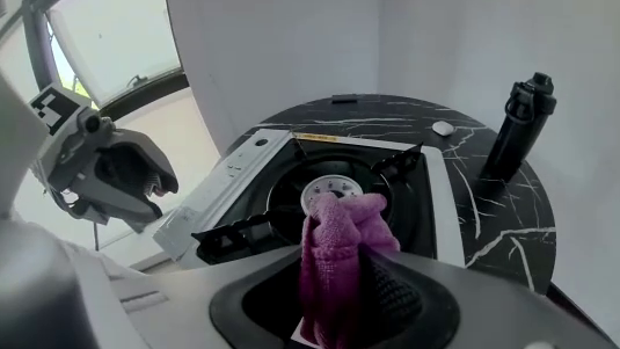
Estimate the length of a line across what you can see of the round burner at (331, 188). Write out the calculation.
True span ≈ 6.5 cm
Opposite edges: (300, 200), (354, 180)
Apparent span = √((354 − 300)² + (200 − 180)²) = 58 px
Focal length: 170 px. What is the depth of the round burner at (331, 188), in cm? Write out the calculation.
Depth = focal length × true span / apparent span = 170 × 6.5 / 58 = 19.1 cm
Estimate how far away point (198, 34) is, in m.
0.481
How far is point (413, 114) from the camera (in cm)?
53.3
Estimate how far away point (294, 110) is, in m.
0.617
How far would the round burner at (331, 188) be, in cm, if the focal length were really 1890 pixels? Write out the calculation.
Depth = focal length × true span / apparent span = 1890 × 6.5 / 58 = 211.8 cm
